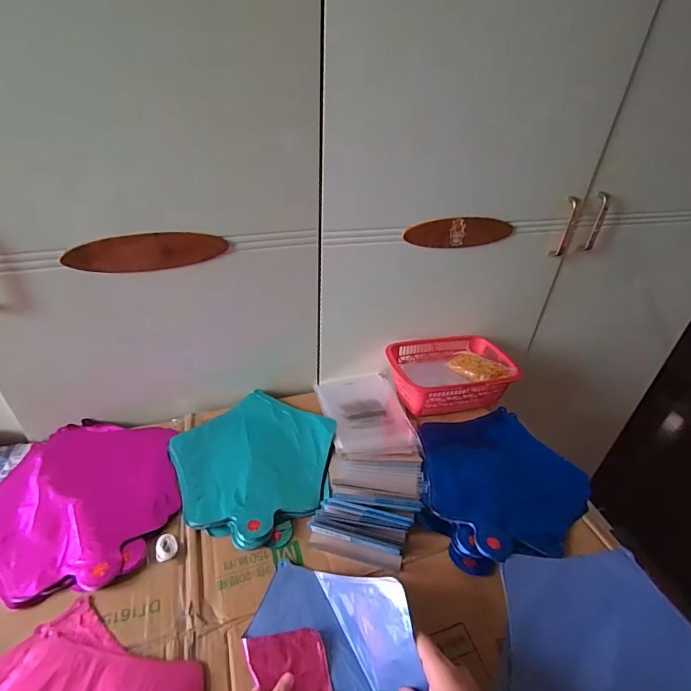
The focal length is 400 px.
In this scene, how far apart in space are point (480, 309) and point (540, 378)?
2.155 feet

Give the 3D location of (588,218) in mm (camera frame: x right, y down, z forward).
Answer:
(429, -225, 715)

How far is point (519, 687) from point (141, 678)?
36.1cm

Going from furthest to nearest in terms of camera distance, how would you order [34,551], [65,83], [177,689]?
1. [65,83]
2. [34,551]
3. [177,689]

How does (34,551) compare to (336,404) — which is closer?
(34,551)

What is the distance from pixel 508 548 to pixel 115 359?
0.598 metres

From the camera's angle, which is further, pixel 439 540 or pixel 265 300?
pixel 265 300

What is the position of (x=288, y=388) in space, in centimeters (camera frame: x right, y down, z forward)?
(-10.5, 8.0, 74.7)

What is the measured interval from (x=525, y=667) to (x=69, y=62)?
931mm

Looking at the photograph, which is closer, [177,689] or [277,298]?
[177,689]

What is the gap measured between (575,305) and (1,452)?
135.8cm

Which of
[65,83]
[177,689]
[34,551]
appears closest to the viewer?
[177,689]

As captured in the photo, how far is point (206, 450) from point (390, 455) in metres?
0.273

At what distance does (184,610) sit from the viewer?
435mm

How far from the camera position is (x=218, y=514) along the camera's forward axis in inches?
20.13

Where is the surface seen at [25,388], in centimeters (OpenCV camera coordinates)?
(-45.8, 6.2, 57.9)

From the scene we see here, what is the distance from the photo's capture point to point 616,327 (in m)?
1.126

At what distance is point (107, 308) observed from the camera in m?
0.580

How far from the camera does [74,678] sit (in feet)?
1.228

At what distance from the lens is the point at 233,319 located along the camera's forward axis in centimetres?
70.2

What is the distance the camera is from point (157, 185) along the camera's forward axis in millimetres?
664

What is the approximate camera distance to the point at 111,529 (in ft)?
1.604

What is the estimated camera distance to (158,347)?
0.640m
